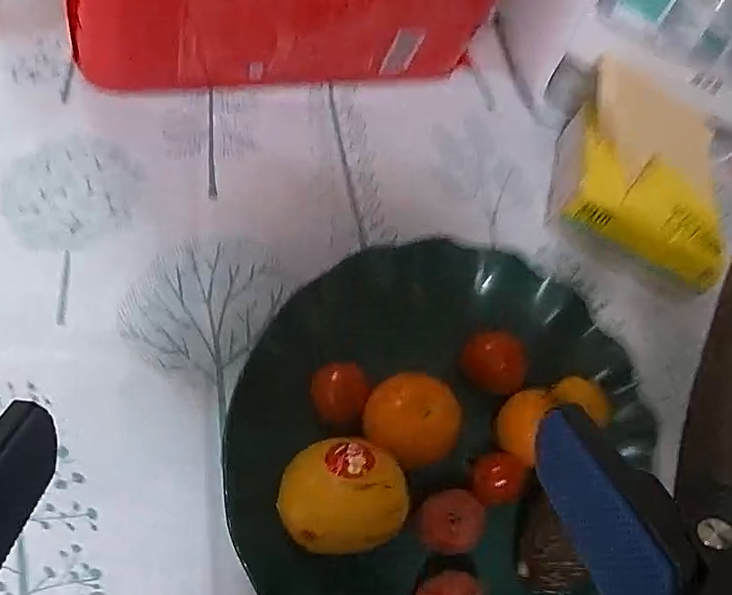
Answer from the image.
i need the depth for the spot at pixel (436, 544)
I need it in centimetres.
24.2 centimetres
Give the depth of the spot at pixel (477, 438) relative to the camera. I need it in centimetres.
29.2 centimetres
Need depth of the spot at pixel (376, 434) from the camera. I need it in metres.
0.253 metres
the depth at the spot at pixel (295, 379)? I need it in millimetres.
270 millimetres
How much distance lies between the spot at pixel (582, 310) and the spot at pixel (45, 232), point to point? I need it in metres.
0.312 metres
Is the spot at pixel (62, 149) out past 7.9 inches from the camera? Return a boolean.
true
